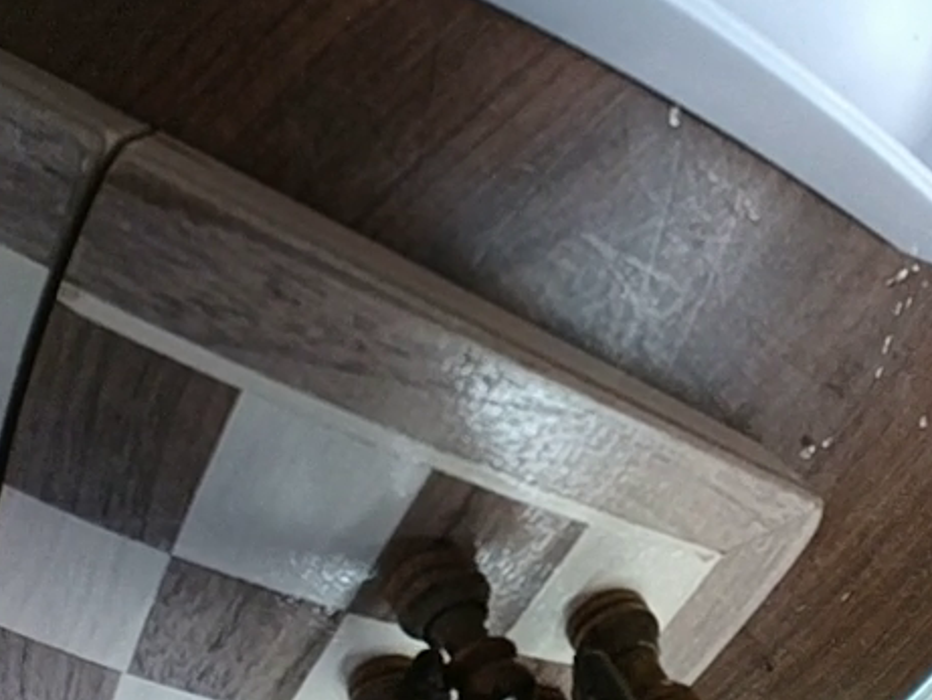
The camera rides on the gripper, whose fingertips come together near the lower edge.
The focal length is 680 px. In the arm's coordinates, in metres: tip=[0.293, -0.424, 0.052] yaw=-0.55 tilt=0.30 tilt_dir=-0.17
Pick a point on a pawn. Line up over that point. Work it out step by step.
Pawn: at (611, 622)
Going straight down, the gripper lands at: (512, 680)
Offset right in the image: about 0.022 m
Offset up in the image: about -0.005 m (measured in the arm's xy plane; from this camera angle, the point appears above the landing spot)
Image right, in the arm's axes = (cos(yaw), sin(yaw)) = (cos(-0.55), sin(-0.55)) = (0.853, -0.523)
Image up, in the arm's axes = (-sin(yaw), cos(yaw)) = (0.523, 0.853)
Move = offset right * image right + offset up * image up = 0.022 * (0.853, -0.523) + (-0.005) * (0.523, 0.853) = (0.016, -0.016) m
Target = tip + move = (0.293, -0.424) + (0.016, -0.016) = (0.309, -0.440) m
Length of the move = sqrt(0.016^2 + (-0.016)^2) = 0.023 m
Lined up before moving (within 0.02 m)? 0.023 >= 0.02, so no
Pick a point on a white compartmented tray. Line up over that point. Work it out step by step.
White compartmented tray: at (888, 3)
Going straight down, the gripper lands at: (512, 680)
Offset right in the image: about 0.092 m
Offset up in the image: about 0.107 m
Image right, in the arm's axes = (cos(yaw), sin(yaw)) = (cos(-0.55), sin(-0.55)) = (0.853, -0.523)
Image up, in the arm's axes = (-sin(yaw), cos(yaw)) = (0.523, 0.853)
Move = offset right * image right + offset up * image up = 0.092 * (0.853, -0.523) + 0.107 * (0.523, 0.853) = (0.134, 0.043) m
Target = tip + move = (0.293, -0.424) + (0.134, 0.043) = (0.427, -0.381) m
Length of the move = sqrt(0.134^2 + 0.043^2) = 0.141 m
Lined up before moving (within 0.02 m)? 0.141 >= 0.02, so no
